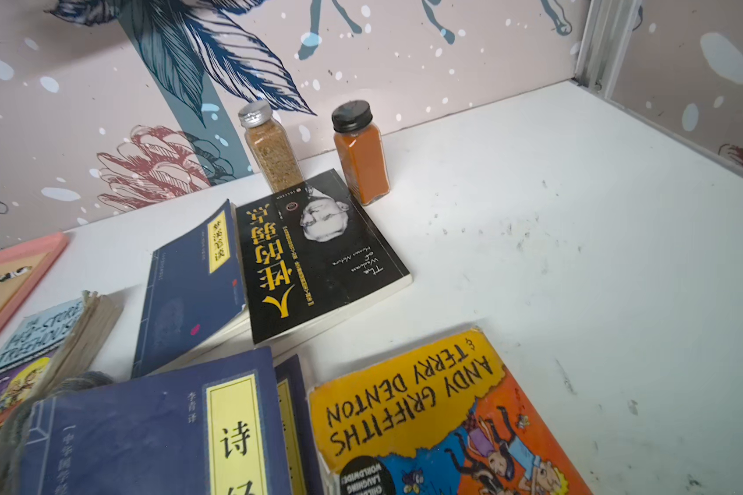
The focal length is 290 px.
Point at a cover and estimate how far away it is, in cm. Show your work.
Position in the image: (432, 424)
Opposite edges: (311, 411), (536, 411)
Size in the image = 536 - 311 = 225 px
True size: about 13.9 cm
Distance = focal length * true size / size in the image = 290 * 13.9 / 225 = 17.9 cm
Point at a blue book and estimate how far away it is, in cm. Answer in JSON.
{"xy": [184, 430], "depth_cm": 18.4}
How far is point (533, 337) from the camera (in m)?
0.221
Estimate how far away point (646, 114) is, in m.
0.379
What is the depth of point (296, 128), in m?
0.523
